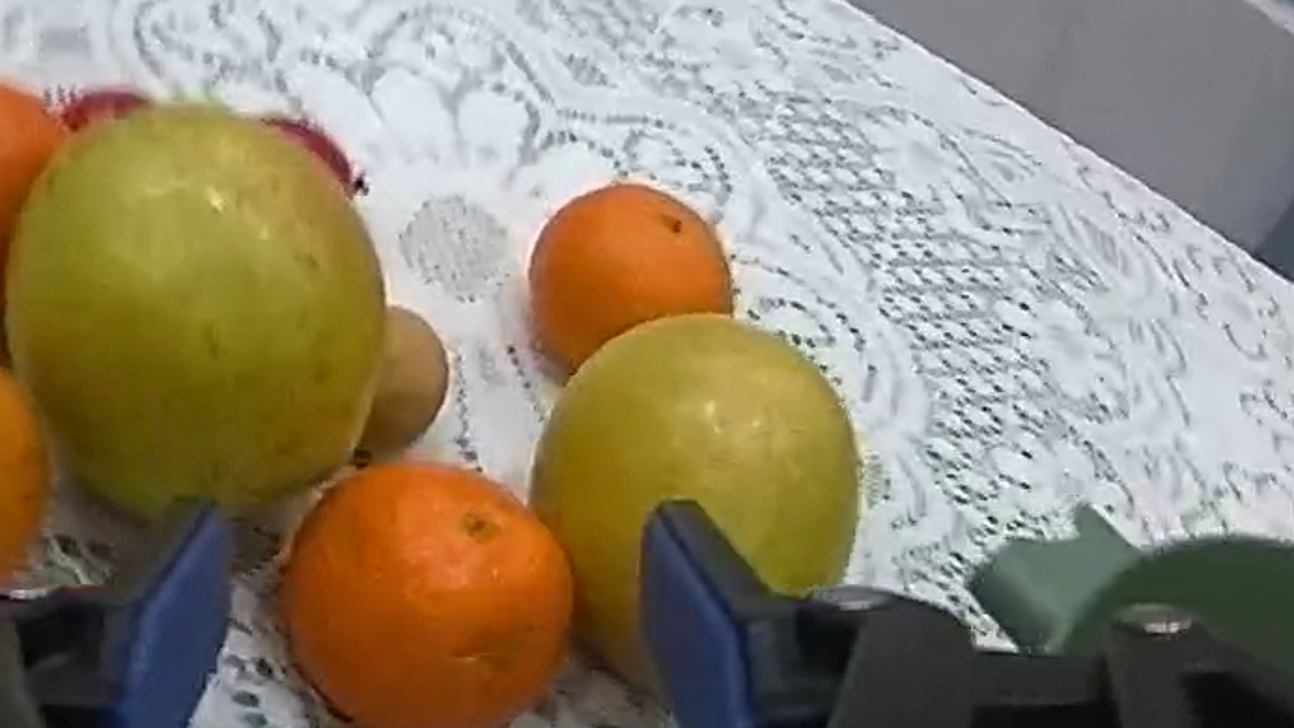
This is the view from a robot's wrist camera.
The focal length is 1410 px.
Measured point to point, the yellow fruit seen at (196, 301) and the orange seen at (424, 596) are 5.7 centimetres apart.
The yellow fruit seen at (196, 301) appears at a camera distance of 21.0 centimetres.
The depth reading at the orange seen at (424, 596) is 20.6 centimetres.
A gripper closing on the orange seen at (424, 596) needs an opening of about 4.4 centimetres.
